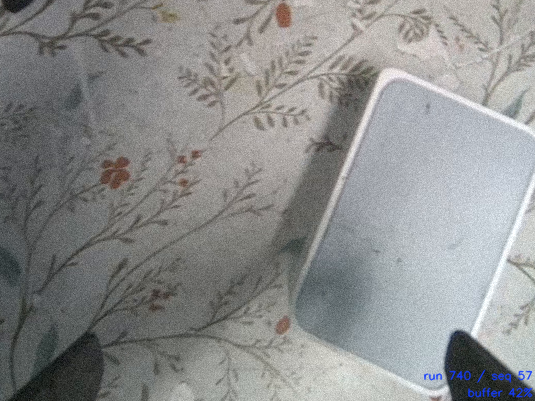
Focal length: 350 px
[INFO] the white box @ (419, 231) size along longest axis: 0.10 meters
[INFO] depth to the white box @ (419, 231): 0.14 meters
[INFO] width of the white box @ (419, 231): 0.07 meters
